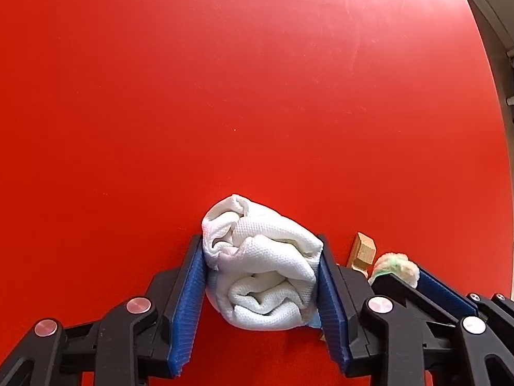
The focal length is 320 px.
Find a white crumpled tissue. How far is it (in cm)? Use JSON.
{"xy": [262, 275], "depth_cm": 9.5}
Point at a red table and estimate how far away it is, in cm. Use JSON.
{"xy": [152, 49], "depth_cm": 13.5}
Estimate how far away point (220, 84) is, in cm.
14.6
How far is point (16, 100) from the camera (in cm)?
10.7
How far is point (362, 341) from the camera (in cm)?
6.7
